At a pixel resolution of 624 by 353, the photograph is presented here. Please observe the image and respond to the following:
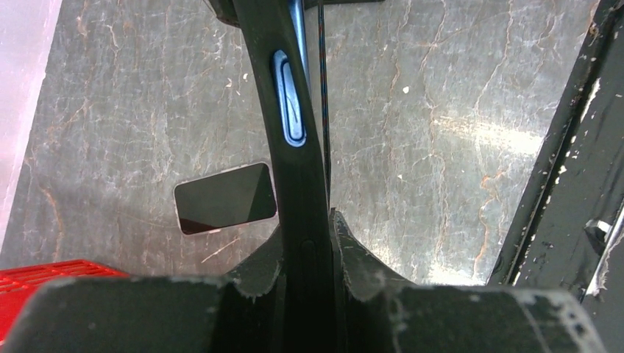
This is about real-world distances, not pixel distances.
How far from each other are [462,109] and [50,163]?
610mm

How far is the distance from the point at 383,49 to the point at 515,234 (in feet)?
0.816

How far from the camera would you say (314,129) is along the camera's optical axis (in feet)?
0.231

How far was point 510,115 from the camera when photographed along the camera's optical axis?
1.091 feet

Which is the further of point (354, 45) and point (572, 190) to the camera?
point (354, 45)

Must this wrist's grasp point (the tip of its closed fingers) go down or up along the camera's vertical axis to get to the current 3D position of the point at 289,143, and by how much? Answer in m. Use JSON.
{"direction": "up", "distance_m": 0.026}

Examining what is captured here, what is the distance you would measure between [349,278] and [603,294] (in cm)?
37.2

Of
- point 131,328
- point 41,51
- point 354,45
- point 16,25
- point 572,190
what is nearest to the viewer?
point 131,328

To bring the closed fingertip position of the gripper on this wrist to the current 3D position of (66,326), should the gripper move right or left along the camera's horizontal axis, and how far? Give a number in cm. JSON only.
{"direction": "left", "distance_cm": 2.3}

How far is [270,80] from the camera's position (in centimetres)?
6.6

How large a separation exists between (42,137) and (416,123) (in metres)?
0.578

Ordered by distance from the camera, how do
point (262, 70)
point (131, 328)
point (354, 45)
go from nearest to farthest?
1. point (131, 328)
2. point (262, 70)
3. point (354, 45)

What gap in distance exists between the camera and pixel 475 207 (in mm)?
342

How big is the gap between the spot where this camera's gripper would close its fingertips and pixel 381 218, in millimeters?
234

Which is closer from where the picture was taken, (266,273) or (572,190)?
(266,273)

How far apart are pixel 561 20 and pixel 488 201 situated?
0.197m

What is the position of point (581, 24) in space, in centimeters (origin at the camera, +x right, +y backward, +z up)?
(26.5, -31.5, 15.3)

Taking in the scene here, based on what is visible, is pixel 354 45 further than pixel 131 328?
Yes

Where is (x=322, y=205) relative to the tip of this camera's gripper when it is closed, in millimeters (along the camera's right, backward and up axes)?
(3, 75, 12)

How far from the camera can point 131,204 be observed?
46.3 cm

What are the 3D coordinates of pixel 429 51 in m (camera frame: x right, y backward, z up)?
(0.125, -0.353, 0.141)

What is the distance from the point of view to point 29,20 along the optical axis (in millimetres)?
476

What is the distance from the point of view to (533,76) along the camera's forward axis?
32.6cm

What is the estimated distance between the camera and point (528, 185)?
1.079ft

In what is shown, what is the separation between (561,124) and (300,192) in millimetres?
359

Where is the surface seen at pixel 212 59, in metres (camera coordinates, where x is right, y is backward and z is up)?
(-0.141, -0.426, 0.158)

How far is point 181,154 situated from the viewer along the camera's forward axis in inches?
17.30
